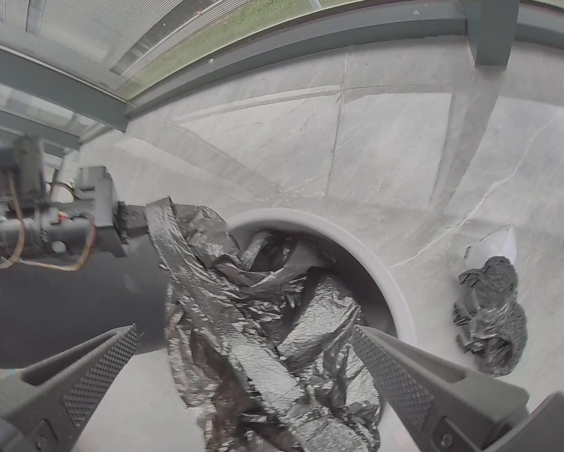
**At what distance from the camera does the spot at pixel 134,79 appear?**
753 millimeters.

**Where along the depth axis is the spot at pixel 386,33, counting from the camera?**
363 millimeters.

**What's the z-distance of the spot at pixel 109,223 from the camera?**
157 millimeters.

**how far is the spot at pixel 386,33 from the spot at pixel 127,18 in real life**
690 millimeters.

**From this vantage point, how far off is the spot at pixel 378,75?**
387 millimeters.

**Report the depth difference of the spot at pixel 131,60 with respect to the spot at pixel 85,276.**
342 millimeters.

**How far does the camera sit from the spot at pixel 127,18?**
409 millimeters.

